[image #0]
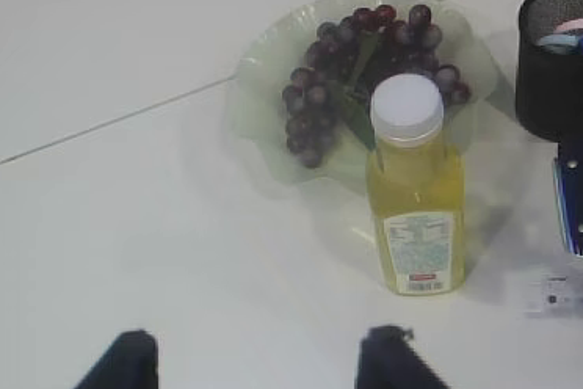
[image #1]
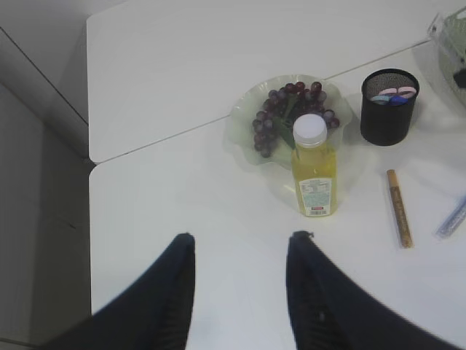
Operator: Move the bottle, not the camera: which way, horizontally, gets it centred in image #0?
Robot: left
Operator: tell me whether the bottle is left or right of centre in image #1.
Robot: right
